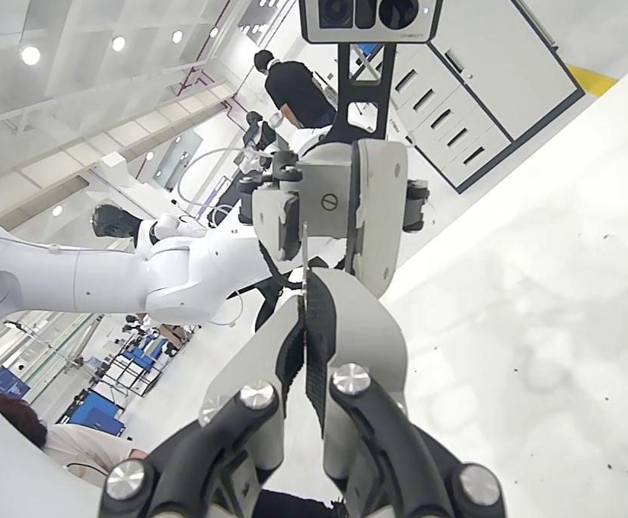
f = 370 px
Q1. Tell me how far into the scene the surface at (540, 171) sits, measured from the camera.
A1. 42.9 cm

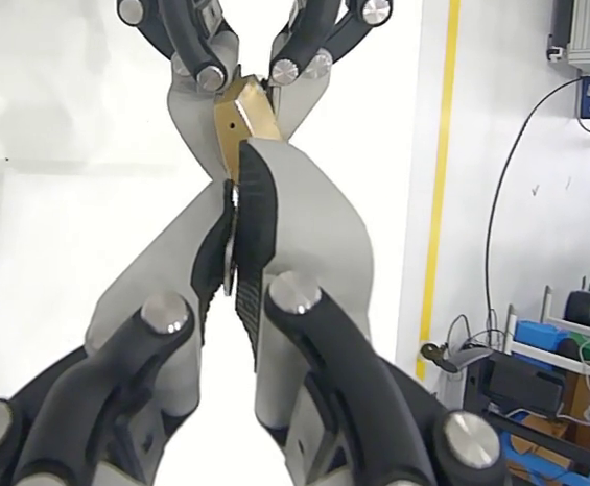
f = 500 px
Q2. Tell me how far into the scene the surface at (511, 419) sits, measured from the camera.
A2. 230.5 cm

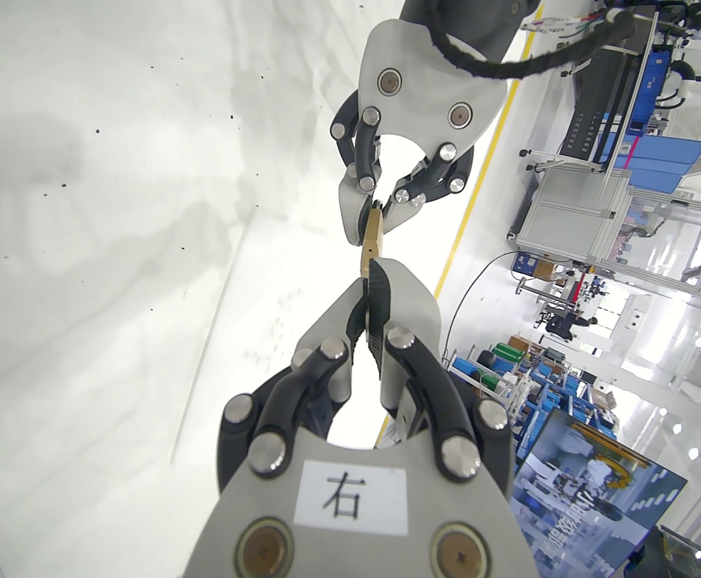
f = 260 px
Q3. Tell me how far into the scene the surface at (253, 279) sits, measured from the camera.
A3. 25.9 cm

